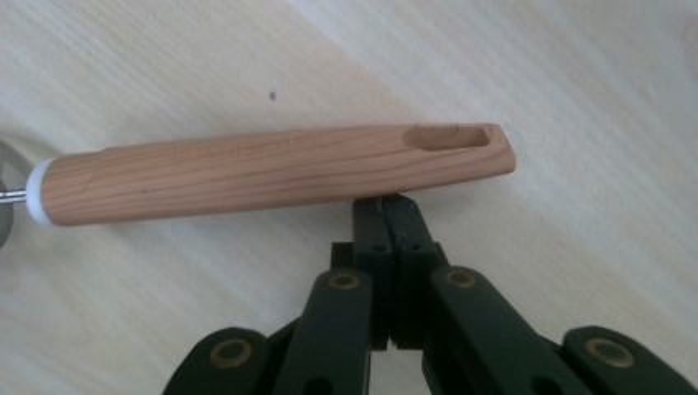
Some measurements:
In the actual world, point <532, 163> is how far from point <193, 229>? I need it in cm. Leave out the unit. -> 11.1
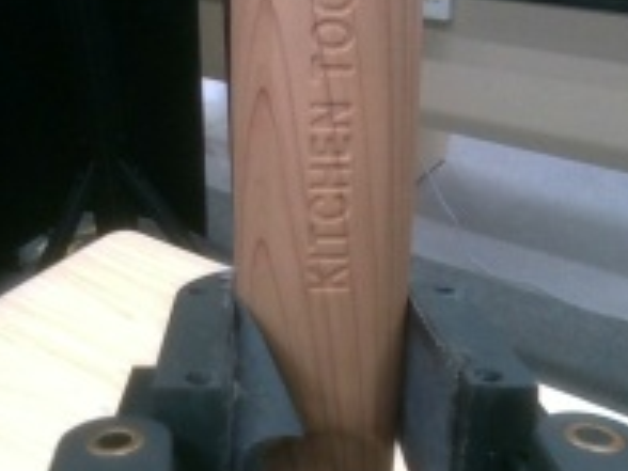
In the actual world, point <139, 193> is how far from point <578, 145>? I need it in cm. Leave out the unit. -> 96.9
